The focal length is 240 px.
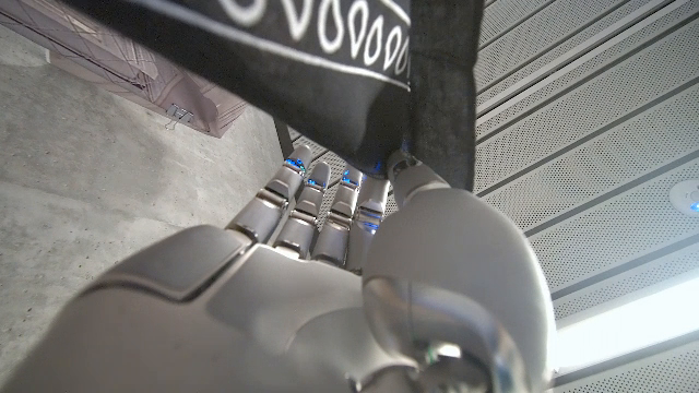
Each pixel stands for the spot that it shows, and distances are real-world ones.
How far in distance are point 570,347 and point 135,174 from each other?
4.253ft

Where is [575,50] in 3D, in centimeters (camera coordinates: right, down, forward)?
(89.5, -57.8, 98.2)

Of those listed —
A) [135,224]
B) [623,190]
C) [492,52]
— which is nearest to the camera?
[135,224]

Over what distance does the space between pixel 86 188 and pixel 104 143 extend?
0.128 meters

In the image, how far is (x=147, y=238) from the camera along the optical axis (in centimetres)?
55.3

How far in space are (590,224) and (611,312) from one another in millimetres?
251

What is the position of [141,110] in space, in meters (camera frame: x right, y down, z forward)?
(-0.605, -0.248, 0.691)

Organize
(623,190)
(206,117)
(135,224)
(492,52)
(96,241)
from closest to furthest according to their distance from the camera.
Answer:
(96,241) < (135,224) < (206,117) < (623,190) < (492,52)

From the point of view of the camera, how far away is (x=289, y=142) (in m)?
1.442

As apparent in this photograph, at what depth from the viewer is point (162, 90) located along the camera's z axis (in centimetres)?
57.2

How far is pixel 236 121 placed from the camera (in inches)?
44.37

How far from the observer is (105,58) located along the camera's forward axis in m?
0.484

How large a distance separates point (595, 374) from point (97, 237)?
1.283 metres

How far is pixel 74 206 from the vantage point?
18.13 inches

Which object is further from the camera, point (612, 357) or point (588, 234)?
point (588, 234)

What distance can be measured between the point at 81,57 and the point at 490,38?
1.441 metres

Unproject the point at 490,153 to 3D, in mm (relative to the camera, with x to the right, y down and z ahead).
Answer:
(567, -198, 1006)

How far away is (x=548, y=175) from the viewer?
0.893 m

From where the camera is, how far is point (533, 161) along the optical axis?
929 mm

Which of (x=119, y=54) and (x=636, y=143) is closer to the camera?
(x=119, y=54)

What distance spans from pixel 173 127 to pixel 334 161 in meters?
0.711

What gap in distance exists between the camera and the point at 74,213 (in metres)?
0.456

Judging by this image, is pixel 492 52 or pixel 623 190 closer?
pixel 623 190
